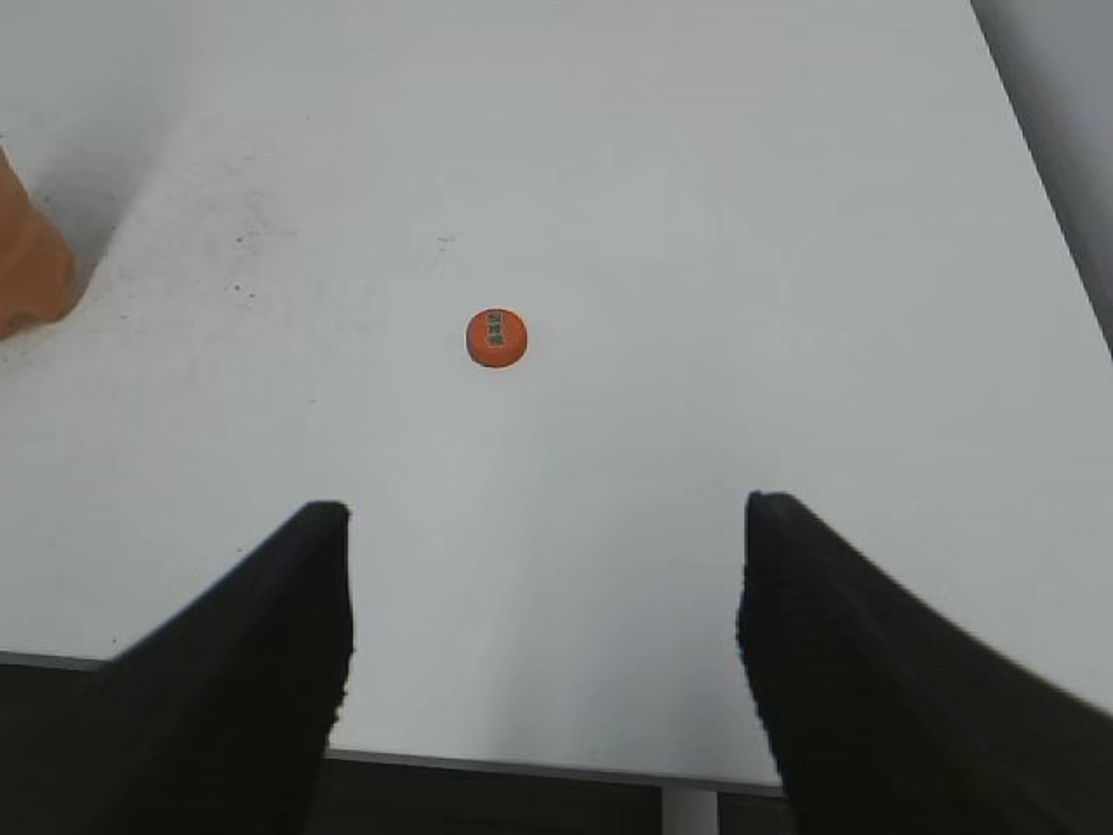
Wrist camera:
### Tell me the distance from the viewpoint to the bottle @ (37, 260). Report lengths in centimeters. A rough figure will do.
Around 40 centimeters.

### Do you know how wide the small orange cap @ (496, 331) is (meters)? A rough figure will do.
Around 0.03 meters.

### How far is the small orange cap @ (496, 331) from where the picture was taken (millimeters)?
Around 407 millimeters.

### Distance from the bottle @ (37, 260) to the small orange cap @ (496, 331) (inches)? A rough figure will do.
Around 8 inches.

